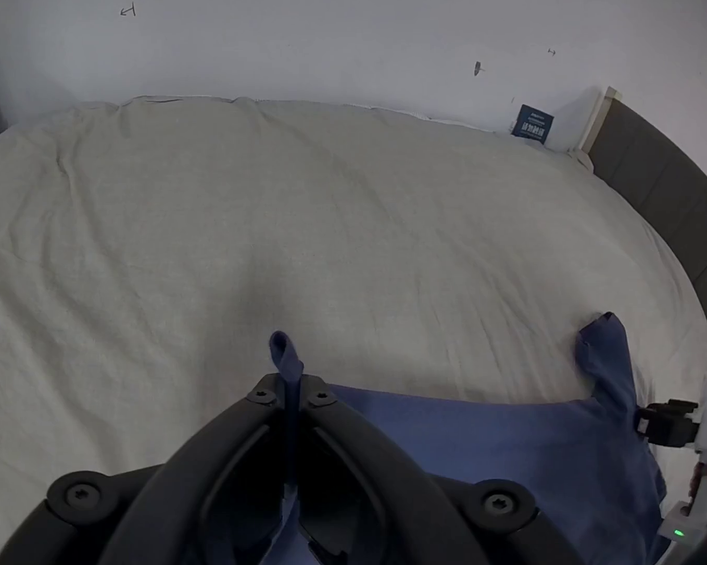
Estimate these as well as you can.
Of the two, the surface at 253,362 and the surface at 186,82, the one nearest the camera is the surface at 253,362.
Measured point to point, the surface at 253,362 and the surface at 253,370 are 7 mm apart.
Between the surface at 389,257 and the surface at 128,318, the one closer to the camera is the surface at 128,318.
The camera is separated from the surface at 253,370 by 230 mm.
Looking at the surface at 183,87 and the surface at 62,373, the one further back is the surface at 183,87.
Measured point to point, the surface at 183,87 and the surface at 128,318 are 708 mm apart.
